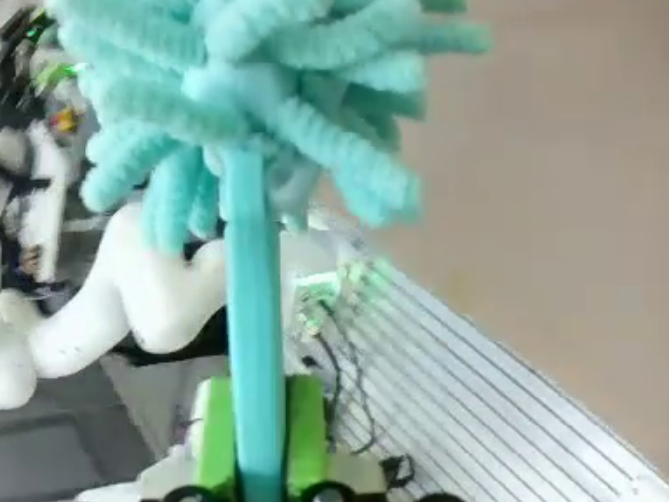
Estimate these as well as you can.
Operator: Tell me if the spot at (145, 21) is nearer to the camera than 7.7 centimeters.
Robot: No
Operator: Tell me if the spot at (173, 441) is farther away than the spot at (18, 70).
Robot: Yes
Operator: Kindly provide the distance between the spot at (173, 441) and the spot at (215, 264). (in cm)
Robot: 283.5 centimeters
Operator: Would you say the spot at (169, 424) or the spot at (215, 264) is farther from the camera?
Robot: The spot at (169, 424)
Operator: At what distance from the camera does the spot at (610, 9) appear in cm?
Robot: 58.7 centimeters
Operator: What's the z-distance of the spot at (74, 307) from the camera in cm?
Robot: 98.9 centimeters
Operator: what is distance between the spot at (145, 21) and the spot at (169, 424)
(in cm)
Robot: 368.1 centimeters
